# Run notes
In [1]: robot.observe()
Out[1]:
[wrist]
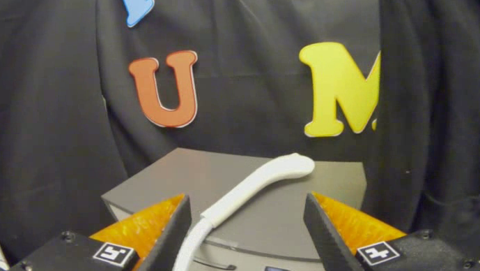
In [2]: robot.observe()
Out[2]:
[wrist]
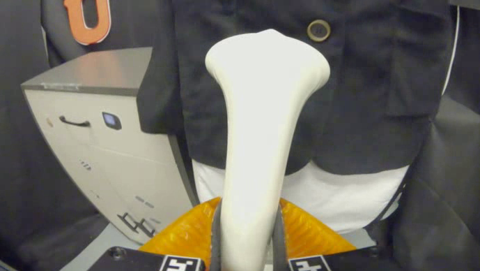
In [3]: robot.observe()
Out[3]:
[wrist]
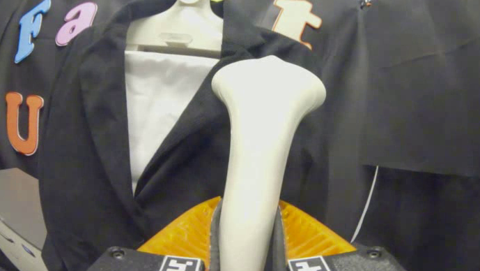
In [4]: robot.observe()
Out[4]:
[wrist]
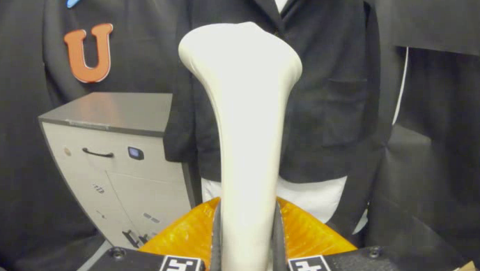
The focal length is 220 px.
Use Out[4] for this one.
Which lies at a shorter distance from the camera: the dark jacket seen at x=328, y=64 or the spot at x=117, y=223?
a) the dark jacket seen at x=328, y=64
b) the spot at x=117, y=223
a)

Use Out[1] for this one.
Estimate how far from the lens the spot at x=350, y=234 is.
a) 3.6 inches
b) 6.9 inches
a)

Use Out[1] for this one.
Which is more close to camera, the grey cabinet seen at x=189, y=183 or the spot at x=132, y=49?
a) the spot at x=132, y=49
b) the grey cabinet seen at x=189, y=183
b)

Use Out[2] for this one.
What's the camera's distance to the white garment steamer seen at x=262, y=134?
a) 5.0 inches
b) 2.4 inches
a)

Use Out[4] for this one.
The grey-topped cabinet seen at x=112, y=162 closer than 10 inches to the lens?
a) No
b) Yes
a)

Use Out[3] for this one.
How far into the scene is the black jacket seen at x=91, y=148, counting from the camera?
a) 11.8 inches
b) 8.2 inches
b)

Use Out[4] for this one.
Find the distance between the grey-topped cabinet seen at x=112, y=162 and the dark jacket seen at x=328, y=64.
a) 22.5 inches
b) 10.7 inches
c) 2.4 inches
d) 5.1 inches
a)

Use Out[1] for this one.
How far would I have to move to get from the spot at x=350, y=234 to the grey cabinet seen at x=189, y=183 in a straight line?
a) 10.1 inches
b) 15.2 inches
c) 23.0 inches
b)

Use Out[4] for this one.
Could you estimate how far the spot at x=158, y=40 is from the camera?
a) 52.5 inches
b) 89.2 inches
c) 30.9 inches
c)

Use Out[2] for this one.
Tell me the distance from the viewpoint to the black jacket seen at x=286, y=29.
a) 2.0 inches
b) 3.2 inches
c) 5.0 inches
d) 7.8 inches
d)

